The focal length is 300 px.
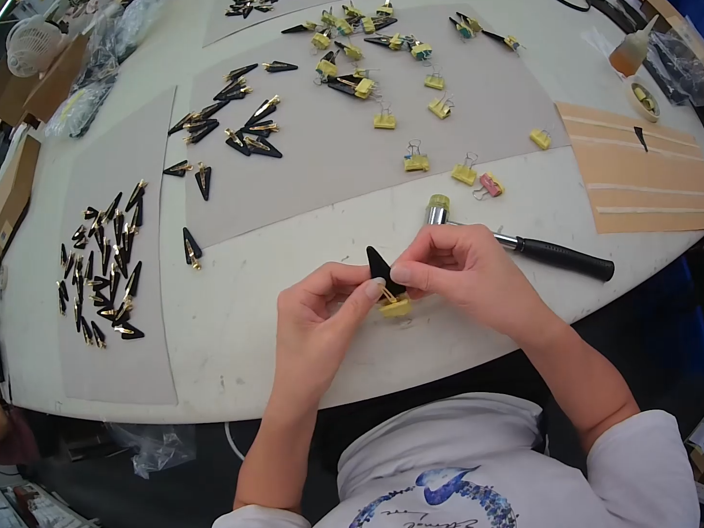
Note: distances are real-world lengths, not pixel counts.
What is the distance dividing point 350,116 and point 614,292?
0.404 meters

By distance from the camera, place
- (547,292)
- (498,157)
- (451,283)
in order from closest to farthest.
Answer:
1. (451,283)
2. (547,292)
3. (498,157)

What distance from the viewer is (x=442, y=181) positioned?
12.35 inches

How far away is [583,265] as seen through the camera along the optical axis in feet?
0.863

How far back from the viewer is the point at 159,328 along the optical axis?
32.5cm

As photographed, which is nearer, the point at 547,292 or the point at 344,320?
the point at 344,320

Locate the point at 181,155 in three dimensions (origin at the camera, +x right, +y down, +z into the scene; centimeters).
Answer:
(-26.0, -16.3, 37.8)

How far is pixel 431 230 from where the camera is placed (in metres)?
0.229

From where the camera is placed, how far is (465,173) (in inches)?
11.89

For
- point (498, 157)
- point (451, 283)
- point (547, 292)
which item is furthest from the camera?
point (498, 157)

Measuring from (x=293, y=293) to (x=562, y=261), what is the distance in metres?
0.280

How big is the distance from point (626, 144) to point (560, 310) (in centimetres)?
30.8

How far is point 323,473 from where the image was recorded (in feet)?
1.390

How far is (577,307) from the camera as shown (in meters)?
0.264

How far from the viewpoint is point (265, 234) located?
1.084ft

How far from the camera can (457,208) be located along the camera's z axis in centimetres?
30.5

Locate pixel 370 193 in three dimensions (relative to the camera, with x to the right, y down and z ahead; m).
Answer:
(0.020, -0.078, 0.323)

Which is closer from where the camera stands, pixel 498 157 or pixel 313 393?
pixel 313 393

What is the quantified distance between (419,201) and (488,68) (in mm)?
263

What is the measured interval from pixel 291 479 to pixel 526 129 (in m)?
0.513

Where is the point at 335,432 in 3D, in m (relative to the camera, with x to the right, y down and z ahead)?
(-0.028, 0.269, 0.422)

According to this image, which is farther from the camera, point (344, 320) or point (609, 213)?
point (609, 213)

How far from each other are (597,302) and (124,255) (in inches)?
25.27
